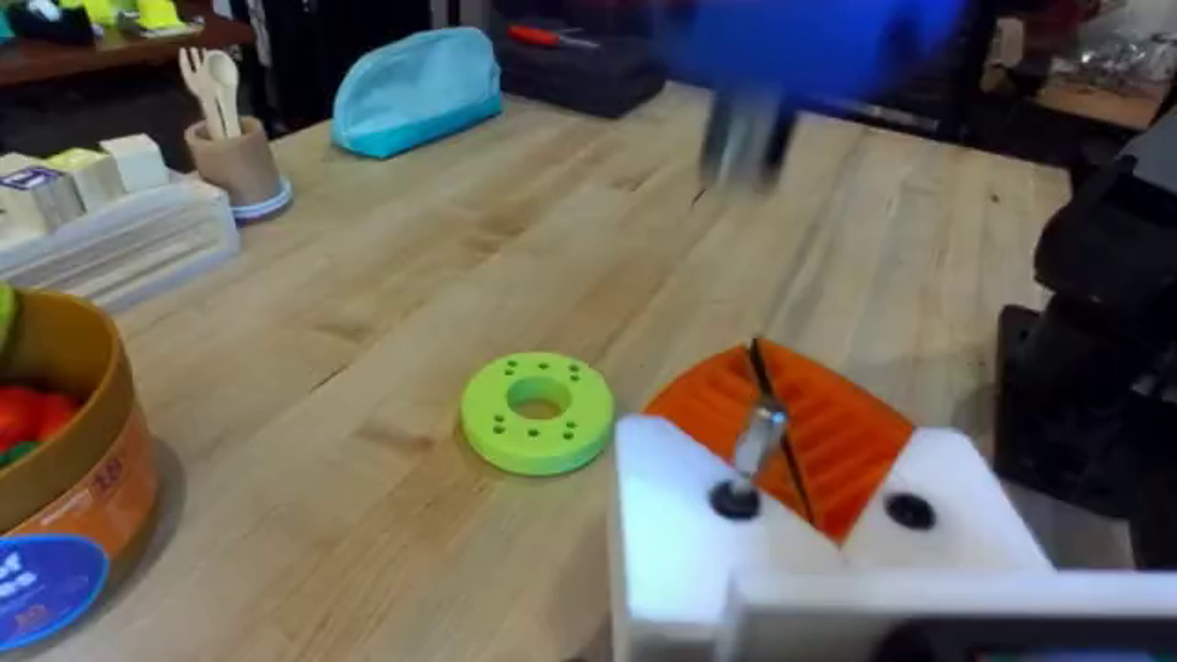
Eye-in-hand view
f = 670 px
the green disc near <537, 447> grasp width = 0.084 m
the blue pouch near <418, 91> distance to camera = 0.701 m
